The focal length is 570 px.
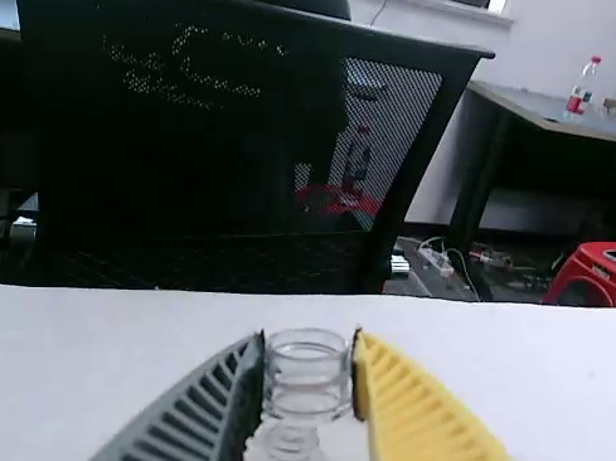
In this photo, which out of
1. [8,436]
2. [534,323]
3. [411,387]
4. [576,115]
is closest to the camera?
[411,387]

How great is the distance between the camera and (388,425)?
100 mm

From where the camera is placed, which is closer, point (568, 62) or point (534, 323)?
point (534, 323)

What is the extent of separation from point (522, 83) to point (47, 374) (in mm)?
2668

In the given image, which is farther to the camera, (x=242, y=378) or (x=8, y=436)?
(x=8, y=436)

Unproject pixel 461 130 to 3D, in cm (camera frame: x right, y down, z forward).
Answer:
(69.8, -45.5, 259.3)

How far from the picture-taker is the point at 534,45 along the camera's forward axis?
2.55m

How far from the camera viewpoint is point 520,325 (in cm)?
45.6

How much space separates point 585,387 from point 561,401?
33 millimetres

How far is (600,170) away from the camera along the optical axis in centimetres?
266.3

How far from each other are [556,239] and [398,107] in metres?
2.55

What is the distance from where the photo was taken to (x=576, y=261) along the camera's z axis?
6.315 feet

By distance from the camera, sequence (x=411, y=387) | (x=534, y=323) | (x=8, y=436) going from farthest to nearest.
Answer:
(x=534, y=323) > (x=8, y=436) > (x=411, y=387)

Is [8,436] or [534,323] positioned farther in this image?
[534,323]

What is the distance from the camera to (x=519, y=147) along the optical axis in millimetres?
2556

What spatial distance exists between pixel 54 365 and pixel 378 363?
277mm

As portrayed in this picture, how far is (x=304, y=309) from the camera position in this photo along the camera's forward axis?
41.3cm

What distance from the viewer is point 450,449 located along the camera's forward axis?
0.09m

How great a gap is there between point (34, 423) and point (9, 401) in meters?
0.02

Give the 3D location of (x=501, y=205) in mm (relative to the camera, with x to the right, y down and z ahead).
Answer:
(916, -116, 2699)

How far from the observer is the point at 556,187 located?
8.814 feet

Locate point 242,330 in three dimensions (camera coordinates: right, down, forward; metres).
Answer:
(-0.045, 0.069, 0.393)

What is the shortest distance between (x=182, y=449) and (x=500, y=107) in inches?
100.85
